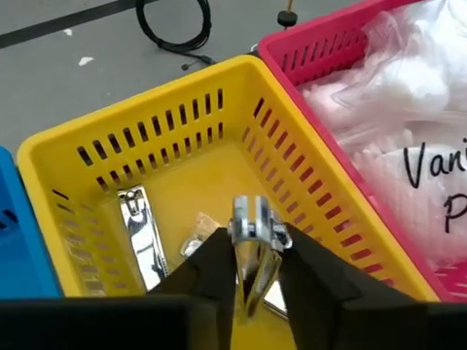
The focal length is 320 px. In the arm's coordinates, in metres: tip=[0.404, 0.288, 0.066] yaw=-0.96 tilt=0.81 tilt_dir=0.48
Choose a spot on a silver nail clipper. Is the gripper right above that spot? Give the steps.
Silver nail clipper: pixel (251, 238)
Where the gripper would land: (255, 233)
Offset right in the picture: about -0.006 m
Offset up in the picture: about -0.007 m
Picture right, in the arm's axes = (cos(yaw), sin(yaw)) = (cos(-0.96), sin(-0.96)) = (0.574, -0.819)
Picture up, in the arm's axes = (-sin(yaw), cos(yaw)) = (0.819, 0.574)
Move = offset right * picture right + offset up * picture up = -0.006 * (0.574, -0.819) + (-0.007) * (0.819, 0.574) = (-0.009, 0.001) m
Goal = tip + move = (0.404, 0.288) + (-0.009, 0.001) = (0.395, 0.289) m
Length of the move = sqrt((-0.009)^2 + 0.001^2) = 0.009 m
Lined up (within 0.02 m)? 0.009 < 0.02, so yes
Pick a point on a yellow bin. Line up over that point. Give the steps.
Yellow bin: pixel (107, 146)
Where the gripper would land: (255, 233)
Offset right in the picture: about -0.063 m
Offset up in the picture: about 0.046 m
Picture right, in the arm's axes = (cos(yaw), sin(yaw)) = (cos(-0.96), sin(-0.96)) = (0.574, -0.819)
Picture up, in the arm's axes = (-sin(yaw), cos(yaw)) = (0.819, 0.574)
Move = offset right * picture right + offset up * picture up = -0.063 * (0.574, -0.819) + 0.046 * (0.819, 0.574) = (0.002, 0.078) m
Goal = tip + move = (0.404, 0.288) + (0.002, 0.078) = (0.406, 0.366) m
Length of the move = sqrt(0.002^2 + 0.078^2) = 0.078 m
Lined up before the move (within 0.02 m)? 0.078 >= 0.02, so no
